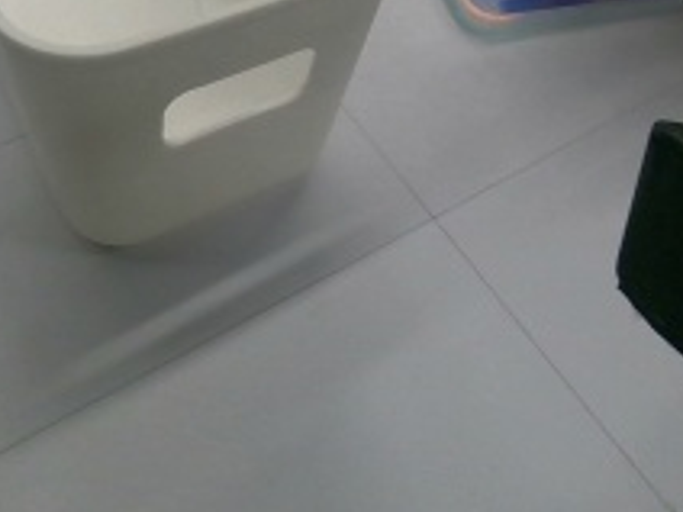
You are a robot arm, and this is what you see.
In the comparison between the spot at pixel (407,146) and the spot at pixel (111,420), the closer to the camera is the spot at pixel (111,420).
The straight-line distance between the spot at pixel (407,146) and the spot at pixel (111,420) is 13.2cm.
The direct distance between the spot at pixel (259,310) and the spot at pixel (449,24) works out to 14.4cm.
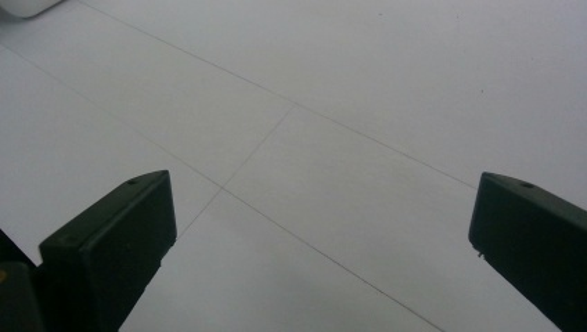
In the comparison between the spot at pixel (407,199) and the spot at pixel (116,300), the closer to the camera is the spot at pixel (116,300).
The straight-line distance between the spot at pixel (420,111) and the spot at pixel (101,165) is 25.4cm.
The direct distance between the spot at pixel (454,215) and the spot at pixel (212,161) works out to 17.3cm.
